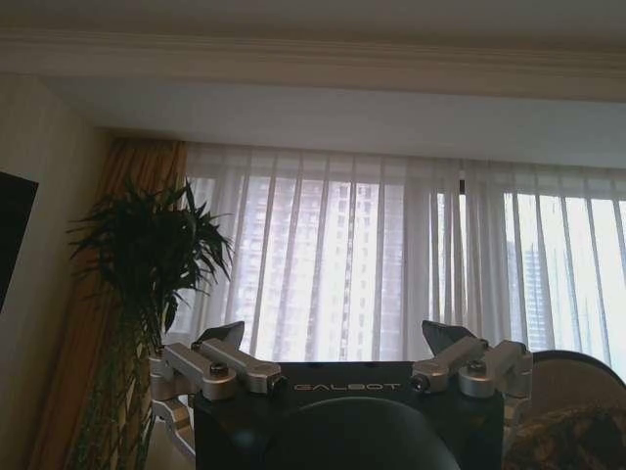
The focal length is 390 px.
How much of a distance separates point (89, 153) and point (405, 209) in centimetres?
208.1

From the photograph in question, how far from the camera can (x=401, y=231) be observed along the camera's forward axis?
2569mm

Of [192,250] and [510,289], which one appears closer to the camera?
[192,250]

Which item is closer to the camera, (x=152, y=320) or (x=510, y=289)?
(x=152, y=320)

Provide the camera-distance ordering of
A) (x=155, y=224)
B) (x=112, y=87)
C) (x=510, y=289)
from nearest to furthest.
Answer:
(x=155, y=224) → (x=112, y=87) → (x=510, y=289)

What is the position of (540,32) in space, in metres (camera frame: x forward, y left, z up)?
(1.750, -1.028, 0.940)

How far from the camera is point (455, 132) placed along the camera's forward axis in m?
2.202

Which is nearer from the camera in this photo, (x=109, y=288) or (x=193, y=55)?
(x=193, y=55)

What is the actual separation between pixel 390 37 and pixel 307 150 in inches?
41.14

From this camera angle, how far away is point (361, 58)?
6.170ft

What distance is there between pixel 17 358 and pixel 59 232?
2.329 ft

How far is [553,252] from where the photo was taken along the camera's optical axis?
252.2 centimetres

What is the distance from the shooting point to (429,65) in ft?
6.124

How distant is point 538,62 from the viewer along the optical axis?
1837 mm

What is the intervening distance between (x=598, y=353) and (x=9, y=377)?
3315mm

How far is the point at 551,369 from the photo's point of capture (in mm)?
1715

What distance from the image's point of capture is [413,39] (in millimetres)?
1841

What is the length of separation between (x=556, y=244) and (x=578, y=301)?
0.383 meters

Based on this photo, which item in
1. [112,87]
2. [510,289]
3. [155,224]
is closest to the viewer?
[155,224]

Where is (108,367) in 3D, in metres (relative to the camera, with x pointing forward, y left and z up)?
(1.668, 0.903, -0.562)

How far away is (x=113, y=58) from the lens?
193.3 cm

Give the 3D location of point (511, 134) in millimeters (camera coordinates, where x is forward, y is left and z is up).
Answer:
(2168, -1107, 588)

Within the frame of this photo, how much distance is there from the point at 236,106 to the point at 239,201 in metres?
0.740
